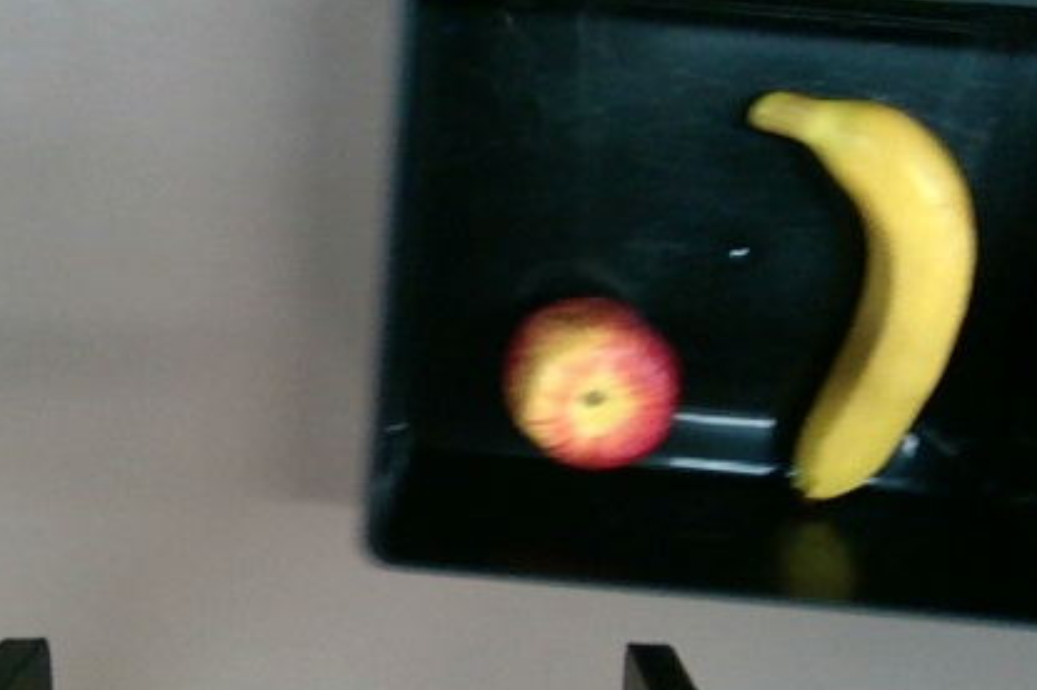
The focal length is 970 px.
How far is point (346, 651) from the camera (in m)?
0.538
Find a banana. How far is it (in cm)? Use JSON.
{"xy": [898, 173], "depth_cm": 39.9}
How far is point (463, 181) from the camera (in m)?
0.451
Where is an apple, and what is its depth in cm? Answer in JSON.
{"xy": [593, 378], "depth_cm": 40.7}
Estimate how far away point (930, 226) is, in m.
0.399
